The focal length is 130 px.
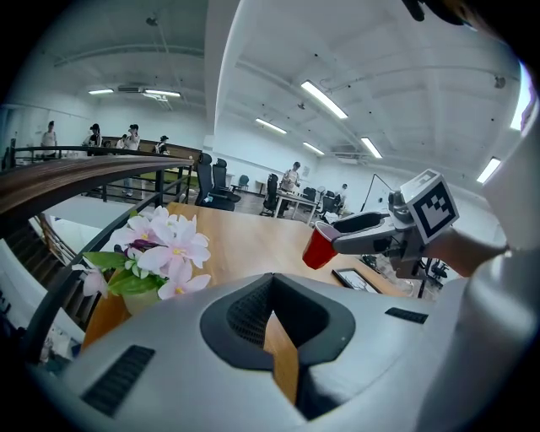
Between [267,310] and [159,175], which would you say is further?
[159,175]

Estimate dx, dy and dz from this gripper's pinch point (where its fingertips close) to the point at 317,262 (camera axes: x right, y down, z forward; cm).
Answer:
(8.1, 3.9, 11.5)

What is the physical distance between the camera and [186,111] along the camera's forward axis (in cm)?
350.5

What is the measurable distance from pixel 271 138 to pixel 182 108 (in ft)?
12.671

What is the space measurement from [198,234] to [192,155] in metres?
5.367

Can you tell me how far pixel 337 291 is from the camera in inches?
2.62

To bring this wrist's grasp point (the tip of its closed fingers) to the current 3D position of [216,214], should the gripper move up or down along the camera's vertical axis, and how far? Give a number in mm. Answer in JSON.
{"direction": "up", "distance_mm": 49}

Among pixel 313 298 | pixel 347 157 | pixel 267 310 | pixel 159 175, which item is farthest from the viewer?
pixel 347 157

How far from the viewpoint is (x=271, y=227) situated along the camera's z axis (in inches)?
30.05

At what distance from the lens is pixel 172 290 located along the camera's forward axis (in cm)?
9.8

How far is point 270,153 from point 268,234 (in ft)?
18.189

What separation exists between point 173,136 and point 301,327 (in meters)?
5.900

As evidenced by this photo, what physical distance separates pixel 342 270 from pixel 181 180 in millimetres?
1648

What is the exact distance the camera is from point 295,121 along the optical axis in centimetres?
415.0

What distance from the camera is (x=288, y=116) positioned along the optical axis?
3.940 m

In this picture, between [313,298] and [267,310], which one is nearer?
[313,298]

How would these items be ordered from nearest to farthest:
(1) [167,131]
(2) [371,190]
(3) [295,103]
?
(2) [371,190] → (3) [295,103] → (1) [167,131]

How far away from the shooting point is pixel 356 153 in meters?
4.337

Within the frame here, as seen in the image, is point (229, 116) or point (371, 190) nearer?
point (371, 190)

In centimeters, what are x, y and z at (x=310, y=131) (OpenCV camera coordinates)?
(160.4, -338.3, 454.0)

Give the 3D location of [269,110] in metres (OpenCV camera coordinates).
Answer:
(-0.040, -3.658, 3.746)

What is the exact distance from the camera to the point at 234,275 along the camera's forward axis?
12.55 inches

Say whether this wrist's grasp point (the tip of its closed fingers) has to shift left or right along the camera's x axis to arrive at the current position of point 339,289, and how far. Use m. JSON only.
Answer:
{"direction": "right", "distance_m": 0.036}

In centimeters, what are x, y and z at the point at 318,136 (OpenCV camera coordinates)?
(202.8, -330.8, 473.4)

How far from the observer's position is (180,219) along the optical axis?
140mm

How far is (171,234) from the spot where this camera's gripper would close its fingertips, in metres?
0.123

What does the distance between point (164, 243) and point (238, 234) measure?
0.443 meters
